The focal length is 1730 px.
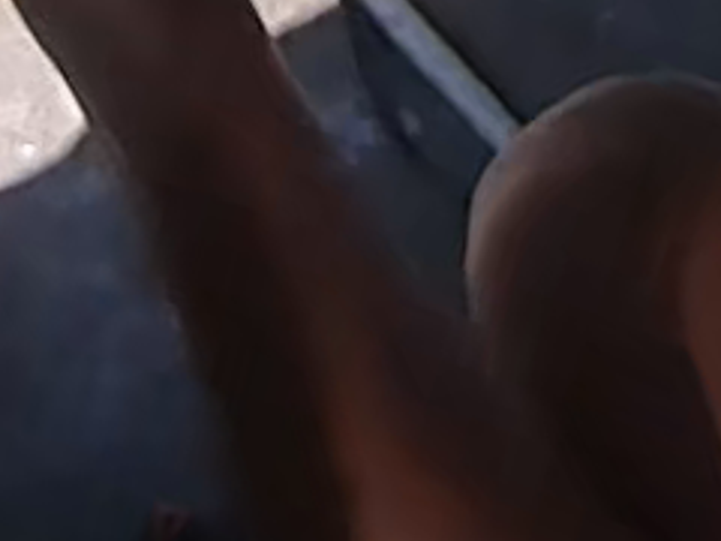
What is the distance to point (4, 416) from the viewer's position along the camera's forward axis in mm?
949

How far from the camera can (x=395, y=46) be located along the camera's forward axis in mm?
1029

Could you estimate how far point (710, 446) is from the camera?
0.45 meters

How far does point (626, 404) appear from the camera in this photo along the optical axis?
451 mm

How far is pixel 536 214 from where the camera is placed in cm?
46.3

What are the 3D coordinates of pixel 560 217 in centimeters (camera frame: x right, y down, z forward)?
(5.1, -1.3, 46.1)

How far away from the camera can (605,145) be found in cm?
47.4

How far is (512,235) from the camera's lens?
46.6 centimetres

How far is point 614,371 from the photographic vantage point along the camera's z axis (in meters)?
0.45

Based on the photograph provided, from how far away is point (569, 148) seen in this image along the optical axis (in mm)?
476
